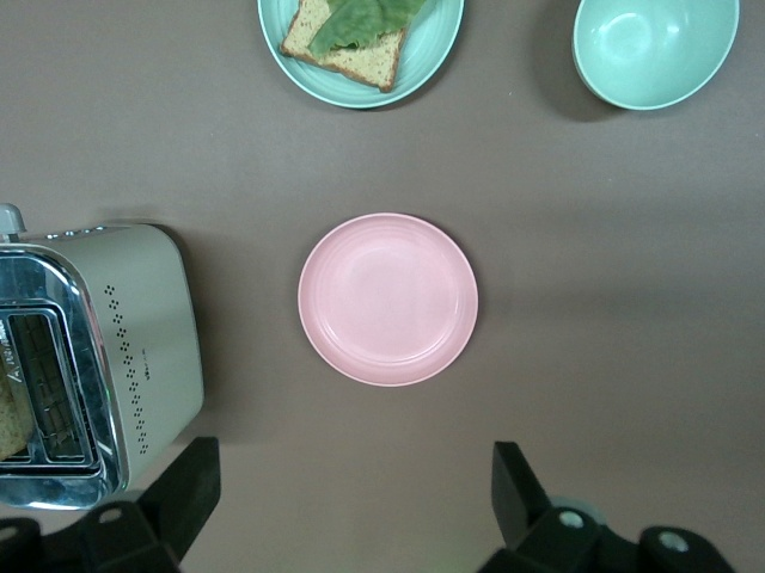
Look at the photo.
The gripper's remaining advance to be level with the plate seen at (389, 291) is 368 millimetres.
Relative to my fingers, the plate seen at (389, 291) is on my right.
